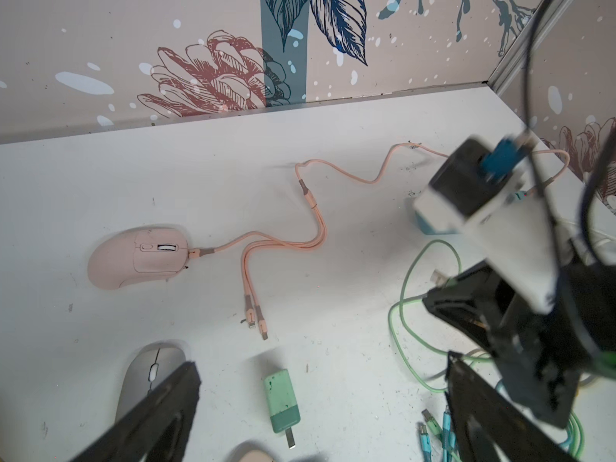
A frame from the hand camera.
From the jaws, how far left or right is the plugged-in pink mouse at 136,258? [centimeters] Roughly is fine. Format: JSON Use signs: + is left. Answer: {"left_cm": 21}
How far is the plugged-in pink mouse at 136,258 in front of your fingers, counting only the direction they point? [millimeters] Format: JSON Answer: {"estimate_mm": 187}
